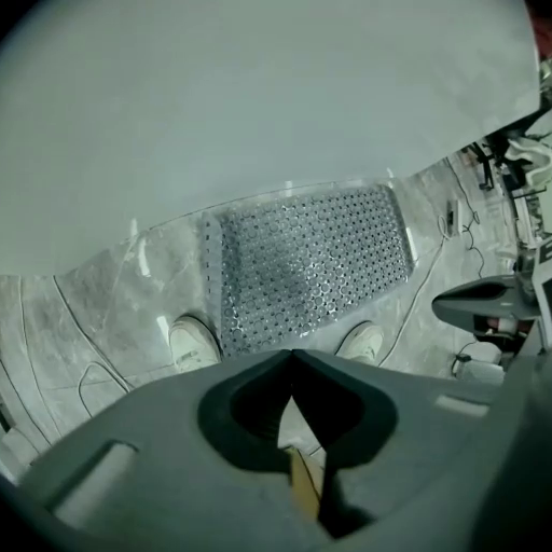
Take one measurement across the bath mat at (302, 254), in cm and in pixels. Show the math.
Physical size: about 38.8 cm
Edges: (284, 192), (323, 326)
Size in pixels = sqrt((323 - 284)^2 + (326 - 192)^2) = 140 px
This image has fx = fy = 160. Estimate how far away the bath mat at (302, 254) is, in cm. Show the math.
Distance from the camera = focal length * physical size / size in pixels = 160 * 38.8 / 140 = 44.3 cm
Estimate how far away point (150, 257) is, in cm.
33.7
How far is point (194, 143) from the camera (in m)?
0.178
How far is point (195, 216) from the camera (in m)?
0.369
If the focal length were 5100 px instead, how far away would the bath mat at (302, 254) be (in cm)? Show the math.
Distance from the camera = focal length * physical size / size in pixels = 5100 * 38.8 / 140 = 1413.4 cm
